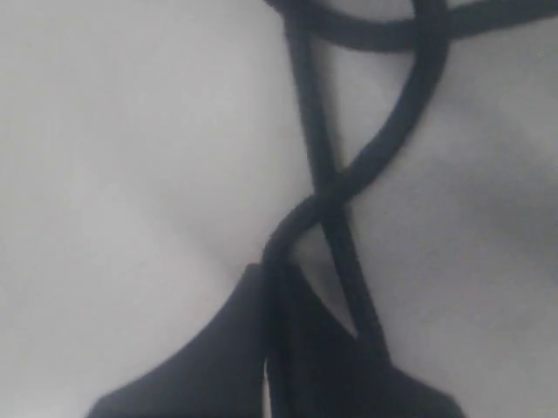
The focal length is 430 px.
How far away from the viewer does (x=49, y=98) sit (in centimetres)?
15.7

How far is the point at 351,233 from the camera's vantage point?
4.51 inches

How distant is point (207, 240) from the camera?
5.41 inches

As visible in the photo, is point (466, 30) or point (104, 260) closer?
point (466, 30)

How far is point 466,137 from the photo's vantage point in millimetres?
96

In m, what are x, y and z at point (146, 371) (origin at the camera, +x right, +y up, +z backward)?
(-0.049, -0.068, -0.163)

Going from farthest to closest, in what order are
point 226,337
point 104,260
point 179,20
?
1. point 104,260
2. point 179,20
3. point 226,337

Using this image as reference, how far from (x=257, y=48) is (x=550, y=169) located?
75 millimetres

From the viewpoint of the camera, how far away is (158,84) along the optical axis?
13.3 centimetres

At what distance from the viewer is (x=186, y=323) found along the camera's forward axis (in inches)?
5.85

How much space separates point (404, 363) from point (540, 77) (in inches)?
3.04

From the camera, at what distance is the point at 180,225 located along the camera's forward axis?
14.1cm

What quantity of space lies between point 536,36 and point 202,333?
0.087 m

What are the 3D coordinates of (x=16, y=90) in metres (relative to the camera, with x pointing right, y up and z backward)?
(-0.099, 0.038, -0.165)

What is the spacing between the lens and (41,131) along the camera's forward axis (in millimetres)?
163

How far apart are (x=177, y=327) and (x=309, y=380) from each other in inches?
3.94

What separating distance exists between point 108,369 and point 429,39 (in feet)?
0.538

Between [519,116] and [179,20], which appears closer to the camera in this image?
[519,116]

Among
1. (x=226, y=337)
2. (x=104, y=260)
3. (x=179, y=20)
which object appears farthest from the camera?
(x=104, y=260)

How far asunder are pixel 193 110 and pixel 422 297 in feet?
0.272

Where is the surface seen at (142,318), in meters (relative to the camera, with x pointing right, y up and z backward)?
(-0.049, -0.047, -0.158)

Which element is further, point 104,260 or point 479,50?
point 104,260

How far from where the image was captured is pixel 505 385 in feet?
0.349
